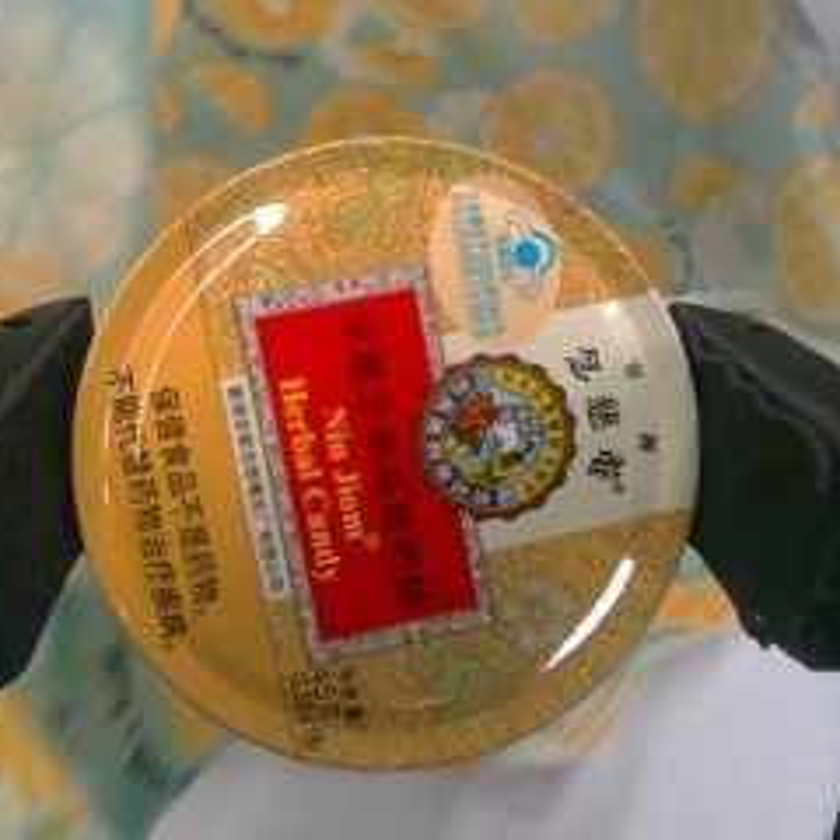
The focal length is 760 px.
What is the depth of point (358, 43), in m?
0.278
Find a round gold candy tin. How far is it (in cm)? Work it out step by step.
Pixel: (383, 428)
Opposite edges: (385, 141), (385, 768)
Size in the image = 768 - 141 = 627 px
Real size: about 6.3 cm
Distance = focal length * real size / size in the image = 760 * 6.3 / 627 = 7.6 cm
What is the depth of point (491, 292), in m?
0.077
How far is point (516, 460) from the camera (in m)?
0.076
